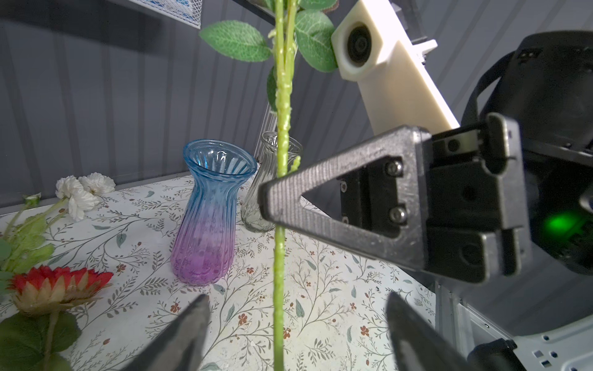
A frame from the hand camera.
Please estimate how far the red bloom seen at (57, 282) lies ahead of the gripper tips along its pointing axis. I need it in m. 0.114 m
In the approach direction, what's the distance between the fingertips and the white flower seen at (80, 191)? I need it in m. 0.247 m
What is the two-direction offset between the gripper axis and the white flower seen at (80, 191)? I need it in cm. 35.6 cm to the left / 7.5 cm down
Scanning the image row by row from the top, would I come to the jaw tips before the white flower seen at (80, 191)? no
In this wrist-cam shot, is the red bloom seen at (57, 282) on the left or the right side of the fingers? left
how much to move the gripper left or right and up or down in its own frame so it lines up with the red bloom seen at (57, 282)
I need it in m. 0.282 m to the left / 0.118 m down
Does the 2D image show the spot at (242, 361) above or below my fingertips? below
